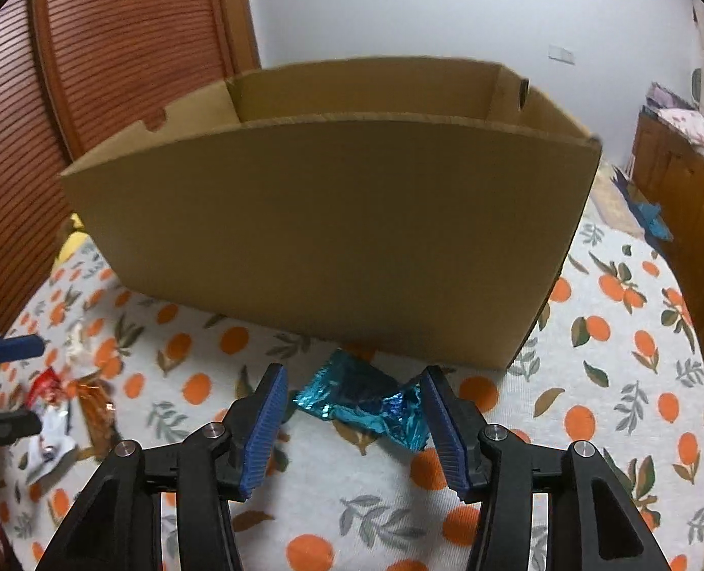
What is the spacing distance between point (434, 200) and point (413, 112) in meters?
0.237

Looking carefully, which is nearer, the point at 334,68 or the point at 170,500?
the point at 170,500

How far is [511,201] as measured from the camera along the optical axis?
0.263ft

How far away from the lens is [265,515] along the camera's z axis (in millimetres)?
110

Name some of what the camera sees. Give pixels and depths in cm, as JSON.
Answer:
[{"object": "crumpled blue foil packet", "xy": [362, 403], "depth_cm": 13.6}]

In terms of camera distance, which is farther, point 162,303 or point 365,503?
point 162,303

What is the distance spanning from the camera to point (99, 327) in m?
0.203

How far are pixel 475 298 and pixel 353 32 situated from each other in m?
2.042

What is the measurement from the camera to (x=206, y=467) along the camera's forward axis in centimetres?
6.1

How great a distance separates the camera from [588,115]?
50.83 inches

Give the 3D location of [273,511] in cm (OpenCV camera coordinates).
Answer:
(-3.6, 10.2, 11.1)

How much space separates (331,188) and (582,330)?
0.173 meters

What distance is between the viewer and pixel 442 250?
10.2 cm

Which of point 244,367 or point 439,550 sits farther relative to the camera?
point 244,367

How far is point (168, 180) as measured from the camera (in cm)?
11.2

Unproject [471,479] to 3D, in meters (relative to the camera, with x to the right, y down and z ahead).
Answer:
(0.029, 0.048, 0.063)

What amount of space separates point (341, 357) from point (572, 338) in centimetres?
14.0

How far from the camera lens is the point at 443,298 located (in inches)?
4.73
